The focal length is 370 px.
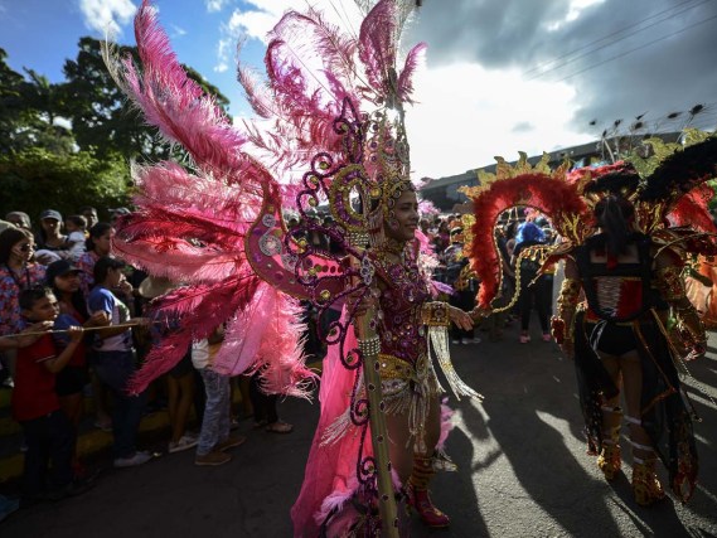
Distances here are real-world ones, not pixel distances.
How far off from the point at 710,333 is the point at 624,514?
5.35m

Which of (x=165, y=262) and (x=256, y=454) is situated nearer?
(x=165, y=262)

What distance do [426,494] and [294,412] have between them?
224cm

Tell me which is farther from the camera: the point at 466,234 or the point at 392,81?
the point at 466,234

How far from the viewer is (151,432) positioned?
396 cm

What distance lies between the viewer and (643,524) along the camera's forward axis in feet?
8.24

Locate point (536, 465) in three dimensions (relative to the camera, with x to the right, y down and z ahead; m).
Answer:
(1.47, 1.64, 3.20)

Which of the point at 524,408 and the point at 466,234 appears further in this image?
the point at 524,408

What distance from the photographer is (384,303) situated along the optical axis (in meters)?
2.12

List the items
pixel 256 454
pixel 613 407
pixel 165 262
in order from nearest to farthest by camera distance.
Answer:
pixel 165 262 → pixel 613 407 → pixel 256 454

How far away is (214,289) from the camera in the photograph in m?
1.81

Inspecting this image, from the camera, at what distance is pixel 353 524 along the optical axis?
2073mm

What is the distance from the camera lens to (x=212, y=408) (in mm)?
3322

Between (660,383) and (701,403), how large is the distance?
88.8 inches

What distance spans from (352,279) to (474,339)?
547 cm

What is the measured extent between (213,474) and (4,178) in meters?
8.60

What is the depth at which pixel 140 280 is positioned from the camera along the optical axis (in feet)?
15.3

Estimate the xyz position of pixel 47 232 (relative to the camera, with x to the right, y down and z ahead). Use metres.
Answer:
(-3.93, -0.46, 4.55)

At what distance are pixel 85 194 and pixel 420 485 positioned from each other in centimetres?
983

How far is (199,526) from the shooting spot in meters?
2.67

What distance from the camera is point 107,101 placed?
17.5m

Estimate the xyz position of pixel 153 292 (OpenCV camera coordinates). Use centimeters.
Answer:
(-175, 20, 311)

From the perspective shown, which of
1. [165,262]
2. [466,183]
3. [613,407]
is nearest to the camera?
[165,262]
